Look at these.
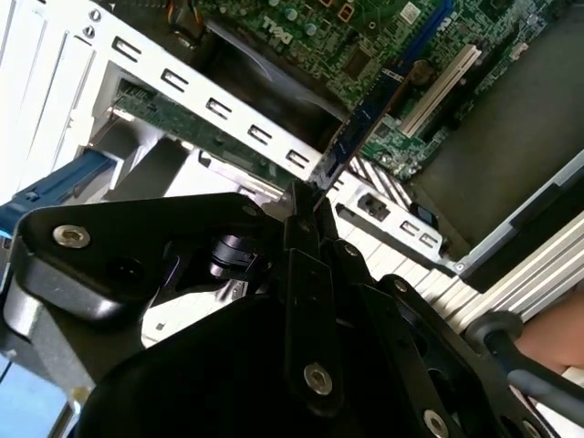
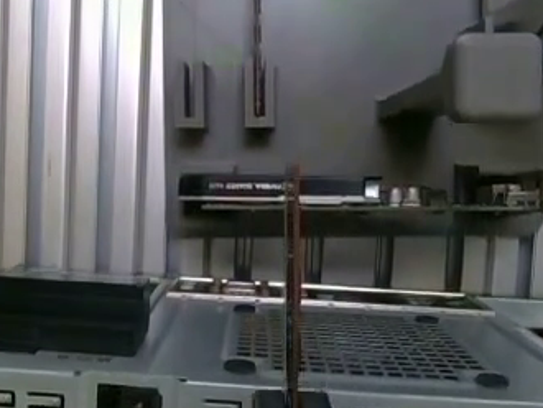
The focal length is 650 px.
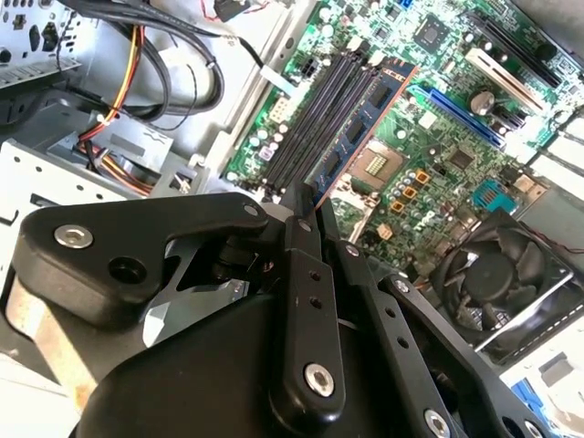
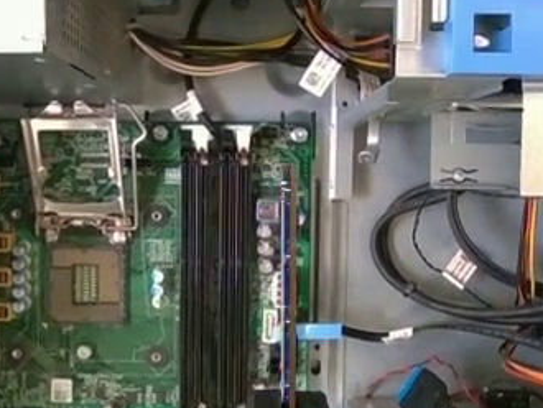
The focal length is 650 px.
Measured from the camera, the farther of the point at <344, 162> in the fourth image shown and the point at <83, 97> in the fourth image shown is the point at <344, 162> in the fourth image shown.
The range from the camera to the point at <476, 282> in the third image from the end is 367 mm.
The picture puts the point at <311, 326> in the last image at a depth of 326 mm.
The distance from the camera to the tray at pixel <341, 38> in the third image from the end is 349 mm.
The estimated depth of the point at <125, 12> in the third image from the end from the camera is 351 mm.
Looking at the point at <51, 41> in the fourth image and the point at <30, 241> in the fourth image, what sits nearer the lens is the point at <51, 41> in the fourth image.
